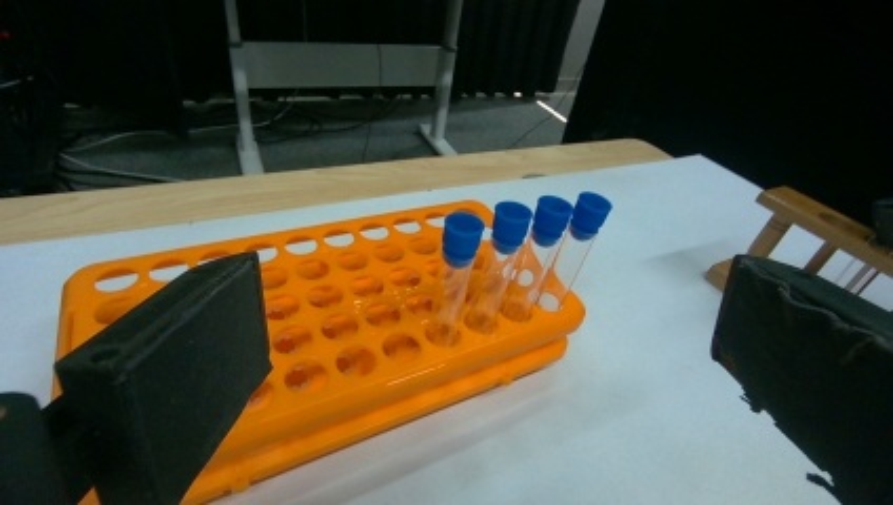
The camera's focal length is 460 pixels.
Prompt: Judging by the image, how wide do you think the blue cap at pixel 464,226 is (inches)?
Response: 0.6 in

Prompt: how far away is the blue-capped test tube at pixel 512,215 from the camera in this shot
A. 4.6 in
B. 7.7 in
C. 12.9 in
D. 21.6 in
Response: B. 7.7 in

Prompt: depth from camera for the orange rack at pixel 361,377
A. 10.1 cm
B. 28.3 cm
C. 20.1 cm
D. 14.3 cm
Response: C. 20.1 cm

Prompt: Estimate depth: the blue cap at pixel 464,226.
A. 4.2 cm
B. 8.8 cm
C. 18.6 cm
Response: C. 18.6 cm

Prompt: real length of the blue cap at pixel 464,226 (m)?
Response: 0.022 m

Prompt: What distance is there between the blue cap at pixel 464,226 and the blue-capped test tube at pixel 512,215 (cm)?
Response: 2.3 cm

